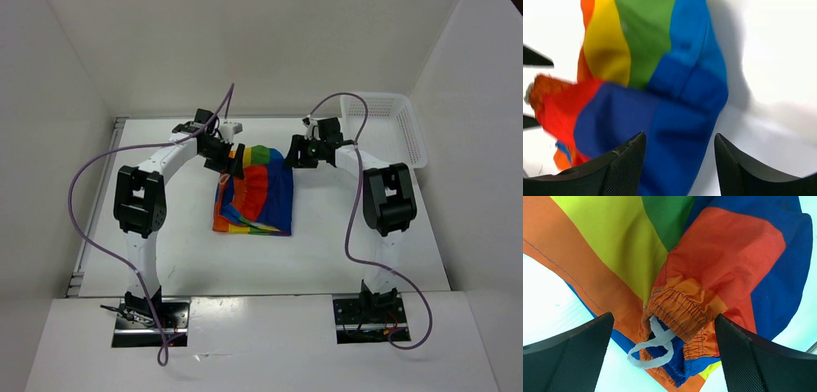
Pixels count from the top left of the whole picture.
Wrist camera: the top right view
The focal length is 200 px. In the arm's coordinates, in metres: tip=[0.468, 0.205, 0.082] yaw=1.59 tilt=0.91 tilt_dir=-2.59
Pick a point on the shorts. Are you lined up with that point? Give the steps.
Shorts: pixel (668, 118)
Where the gripper would land if it went straight down: (700, 129)
Error right in the image ≈ -0.021 m
Error up in the image ≈ 0.011 m
Image right, in the arm's axes = (cos(yaw), sin(yaw)) = (cos(1.59), sin(1.59)) = (-0.019, 1.000)
Image up, in the arm's axes = (-sin(yaw), cos(yaw)) = (-1.000, -0.019)
Move = error right × image right + error up × image up = -0.021 × (-0.019, 1.000) + 0.011 × (-1.000, -0.019) = (-0.011, -0.021) m
Target = tip + move = (0.468, 0.205) + (-0.011, -0.021) = (0.457, 0.184) m
Distance to move = √((-0.011)² + (-0.021)²) = 0.024 m
Lined up (within 0.02 m)? 0.024 ≥ 0.02, so no
